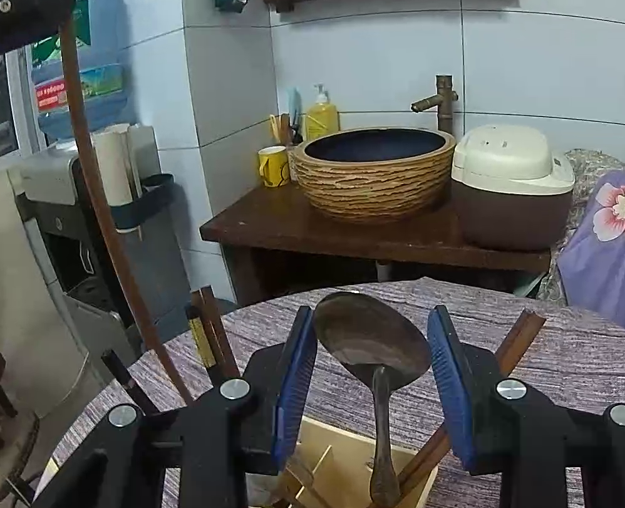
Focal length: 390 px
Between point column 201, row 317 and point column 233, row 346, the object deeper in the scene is point column 233, row 346.
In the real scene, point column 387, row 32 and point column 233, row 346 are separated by 917 millimetres, point to point.
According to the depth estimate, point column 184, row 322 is 1026 millimetres from the camera.
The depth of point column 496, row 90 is 901 millimetres.
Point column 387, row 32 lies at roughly 945 millimetres from the camera.
